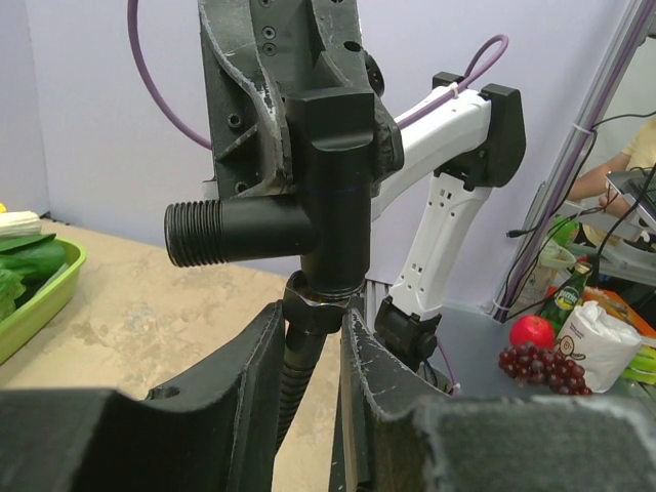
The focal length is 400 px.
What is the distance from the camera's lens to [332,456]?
1.646 ft

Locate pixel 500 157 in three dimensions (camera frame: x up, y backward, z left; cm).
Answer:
(10.1, -43.5, -18.2)

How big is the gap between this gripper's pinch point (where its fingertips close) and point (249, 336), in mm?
42

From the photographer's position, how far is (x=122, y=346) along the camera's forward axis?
583 millimetres

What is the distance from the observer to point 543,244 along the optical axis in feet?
2.617

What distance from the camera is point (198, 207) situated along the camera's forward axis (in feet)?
0.378

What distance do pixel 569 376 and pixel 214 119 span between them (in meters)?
0.702

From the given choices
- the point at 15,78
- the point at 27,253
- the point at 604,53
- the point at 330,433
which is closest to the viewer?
the point at 330,433

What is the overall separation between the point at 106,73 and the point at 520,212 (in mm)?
857

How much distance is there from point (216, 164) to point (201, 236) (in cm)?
6.4

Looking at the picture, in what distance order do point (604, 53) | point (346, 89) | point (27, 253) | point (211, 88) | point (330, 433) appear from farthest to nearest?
point (604, 53), point (27, 253), point (330, 433), point (211, 88), point (346, 89)

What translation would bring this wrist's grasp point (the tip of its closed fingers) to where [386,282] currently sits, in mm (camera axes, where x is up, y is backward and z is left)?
(-51, -758, -127)

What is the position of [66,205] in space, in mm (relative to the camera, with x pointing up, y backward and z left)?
(100, -901, 612)

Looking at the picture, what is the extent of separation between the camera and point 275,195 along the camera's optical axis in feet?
0.392

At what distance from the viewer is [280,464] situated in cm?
47.6

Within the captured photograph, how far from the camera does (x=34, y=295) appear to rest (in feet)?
1.829

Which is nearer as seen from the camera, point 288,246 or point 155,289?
point 288,246

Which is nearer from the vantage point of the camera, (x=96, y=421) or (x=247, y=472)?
(x=96, y=421)

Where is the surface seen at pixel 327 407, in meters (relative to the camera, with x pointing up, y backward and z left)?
(-0.226, -0.569, 0.010)

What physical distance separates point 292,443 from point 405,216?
497mm

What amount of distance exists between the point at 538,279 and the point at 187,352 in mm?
724

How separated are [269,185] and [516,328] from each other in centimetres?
75.9

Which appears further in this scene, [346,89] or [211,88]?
[211,88]

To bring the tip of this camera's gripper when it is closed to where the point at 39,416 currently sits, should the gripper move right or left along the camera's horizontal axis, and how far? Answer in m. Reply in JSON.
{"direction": "left", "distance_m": 0.016}

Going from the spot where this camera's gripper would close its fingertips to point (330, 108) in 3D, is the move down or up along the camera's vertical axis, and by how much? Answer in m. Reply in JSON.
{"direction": "up", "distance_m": 0.061}

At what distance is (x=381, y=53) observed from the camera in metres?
0.698

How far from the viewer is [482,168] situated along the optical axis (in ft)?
1.470
